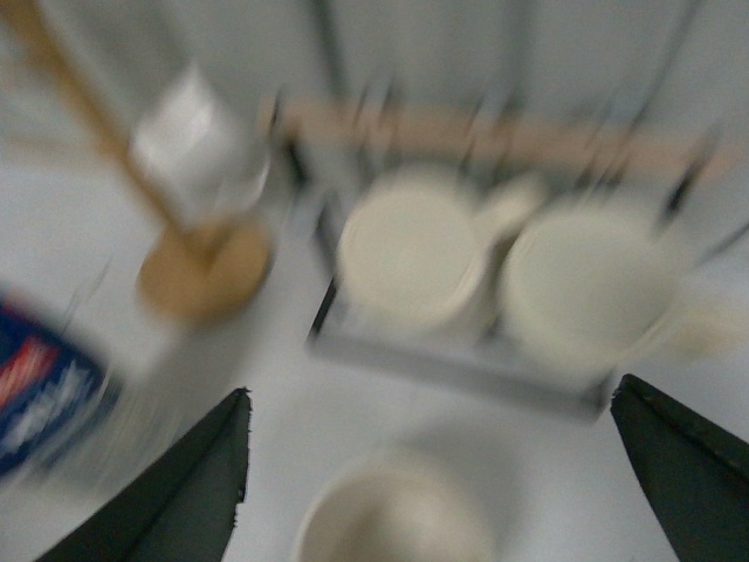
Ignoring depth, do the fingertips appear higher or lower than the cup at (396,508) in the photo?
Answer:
higher
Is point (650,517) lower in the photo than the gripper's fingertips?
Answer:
yes
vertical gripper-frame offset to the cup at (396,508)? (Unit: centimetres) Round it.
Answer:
down by 17
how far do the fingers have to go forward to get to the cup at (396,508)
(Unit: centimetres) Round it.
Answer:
9
